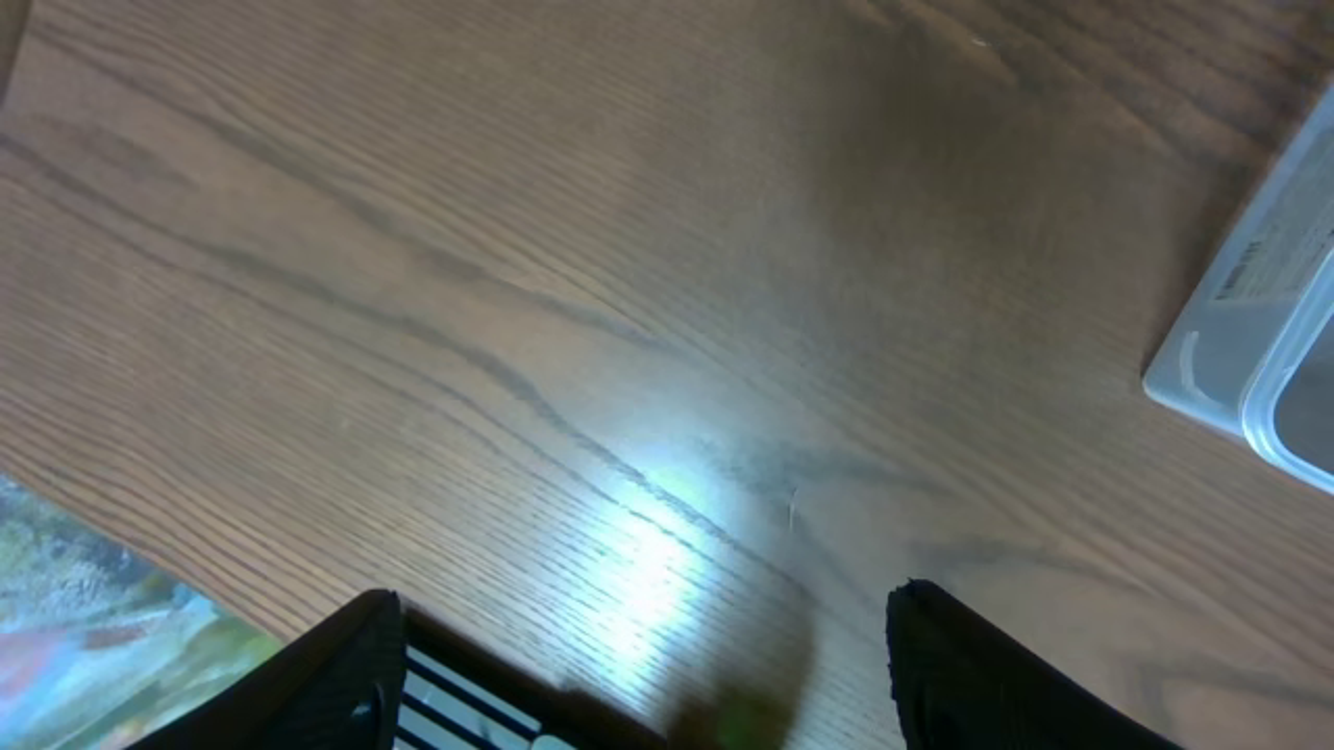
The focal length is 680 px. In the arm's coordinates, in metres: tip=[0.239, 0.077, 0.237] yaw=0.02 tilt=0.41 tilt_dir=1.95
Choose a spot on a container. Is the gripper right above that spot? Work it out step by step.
Container: at (1239, 373)
Where the gripper would land: (743, 407)
Error right in the image ~ 0.173 m
Error up in the image ~ 0.028 m
Image right, in the arm's axes = (cos(yaw), sin(yaw)) = (cos(0.02), sin(0.02)) = (1.000, 0.020)
Image up, in the arm's axes = (-sin(yaw), cos(yaw)) = (-0.020, 1.000)
Move = error right * image right + error up * image up = 0.173 * (1.000, 0.020) + 0.028 * (-0.020, 1.000) = (0.172, 0.031) m
Target = tip + move = (0.239, 0.077) + (0.172, 0.031) = (0.411, 0.108) m
Length of the move = sqrt(0.172**2 + 0.031**2) = 0.175 m
Lined up (within 0.02 m)? 0.175 >= 0.02, so no
